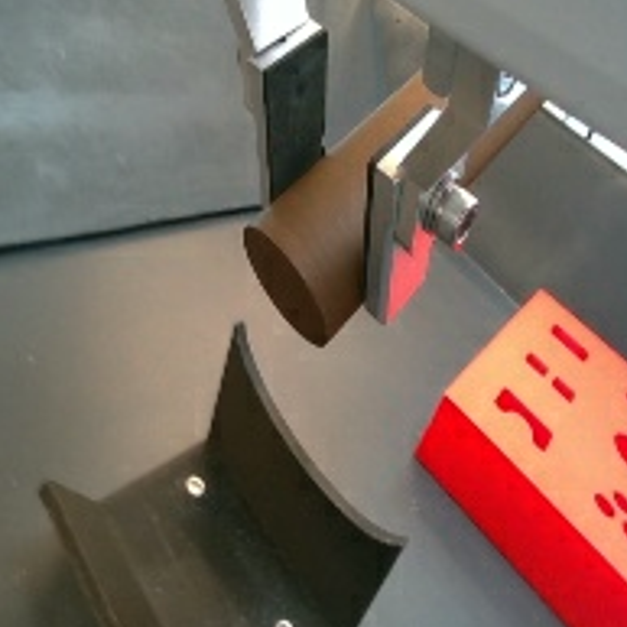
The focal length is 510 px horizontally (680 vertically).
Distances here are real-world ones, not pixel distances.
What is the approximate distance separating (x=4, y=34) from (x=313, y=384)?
286 millimetres

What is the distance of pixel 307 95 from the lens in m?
0.137

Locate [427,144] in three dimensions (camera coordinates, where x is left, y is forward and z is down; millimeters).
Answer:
(-24, 108, -27)

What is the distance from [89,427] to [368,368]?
0.216 metres

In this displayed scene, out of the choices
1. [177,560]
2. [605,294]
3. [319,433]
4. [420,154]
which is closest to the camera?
[420,154]

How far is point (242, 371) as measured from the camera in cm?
27.1

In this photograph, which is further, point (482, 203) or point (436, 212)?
point (482, 203)

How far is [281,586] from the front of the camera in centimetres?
26.2

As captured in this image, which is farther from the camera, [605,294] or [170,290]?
[605,294]

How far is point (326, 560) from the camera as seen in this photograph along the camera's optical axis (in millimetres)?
250

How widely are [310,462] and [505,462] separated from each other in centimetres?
14.8

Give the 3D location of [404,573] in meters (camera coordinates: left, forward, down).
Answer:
(-0.056, 0.305, 0.119)

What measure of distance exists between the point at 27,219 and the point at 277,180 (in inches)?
11.25

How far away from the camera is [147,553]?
24.8 cm

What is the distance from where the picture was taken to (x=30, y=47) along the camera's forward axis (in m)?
0.366

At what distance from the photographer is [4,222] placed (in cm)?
34.4

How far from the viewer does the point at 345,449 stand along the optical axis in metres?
0.351

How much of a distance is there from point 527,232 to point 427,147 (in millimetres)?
525

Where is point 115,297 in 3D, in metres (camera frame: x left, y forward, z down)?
(0.141, 0.362, -0.009)

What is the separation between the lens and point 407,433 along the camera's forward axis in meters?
0.385

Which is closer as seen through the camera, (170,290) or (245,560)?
(245,560)

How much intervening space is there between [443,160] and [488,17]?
0.041m

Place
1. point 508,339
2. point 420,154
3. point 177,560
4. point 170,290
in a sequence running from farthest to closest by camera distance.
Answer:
point 508,339 → point 170,290 → point 177,560 → point 420,154
